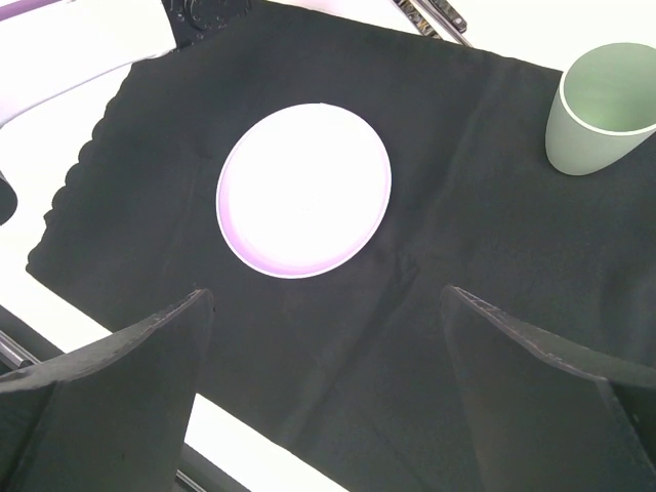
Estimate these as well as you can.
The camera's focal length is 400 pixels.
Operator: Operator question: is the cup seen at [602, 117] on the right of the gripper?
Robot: yes
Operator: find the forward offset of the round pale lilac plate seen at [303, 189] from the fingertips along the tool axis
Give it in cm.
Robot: 25.8 centimeters forward.
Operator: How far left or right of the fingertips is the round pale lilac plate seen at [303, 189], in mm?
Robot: About 27 millimeters left, I think.
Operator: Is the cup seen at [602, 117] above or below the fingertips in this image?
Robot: In the image, the cup seen at [602, 117] is above the fingertips.
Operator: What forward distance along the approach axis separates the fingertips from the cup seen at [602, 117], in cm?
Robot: About 24.4 centimeters, forward only.
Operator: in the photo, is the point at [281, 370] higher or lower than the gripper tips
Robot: The point at [281, 370] is lower in the photo.
